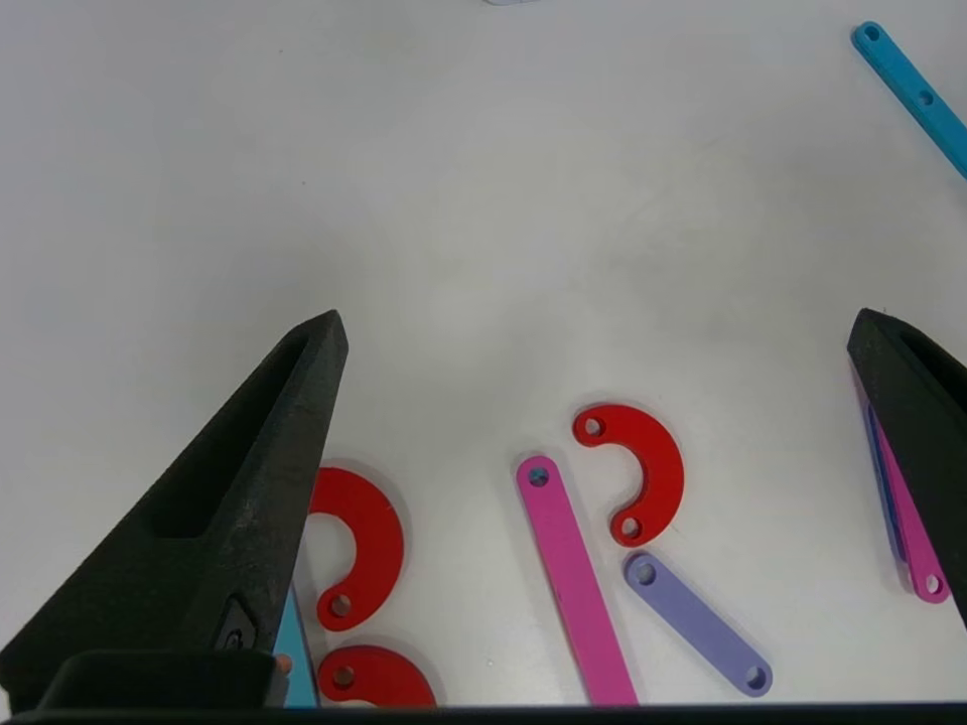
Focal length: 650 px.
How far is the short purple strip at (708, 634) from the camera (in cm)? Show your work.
Real span ≈ 9.2 cm
Endpoints: (627, 557), (768, 690)
Apparent span = √((768 − 627)² + (690 − 557)²) = 194 px
Distance = focal length × real span / apparent span = 650 × 9.2 / 194 = 30.8 cm
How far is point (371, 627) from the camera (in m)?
0.283
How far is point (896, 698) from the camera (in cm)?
31.6
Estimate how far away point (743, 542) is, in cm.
31.9
